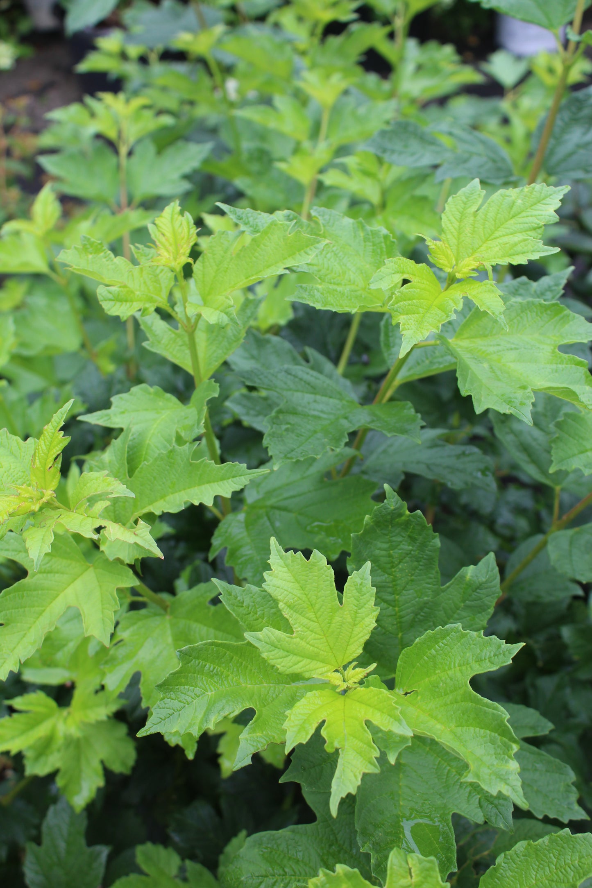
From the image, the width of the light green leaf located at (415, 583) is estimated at 71 millimeters.
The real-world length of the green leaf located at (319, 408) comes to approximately 97 millimeters.
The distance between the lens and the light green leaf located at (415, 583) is 380 millimeters.
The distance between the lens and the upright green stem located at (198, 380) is 412 millimeters.
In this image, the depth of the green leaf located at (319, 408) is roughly 419 millimeters.
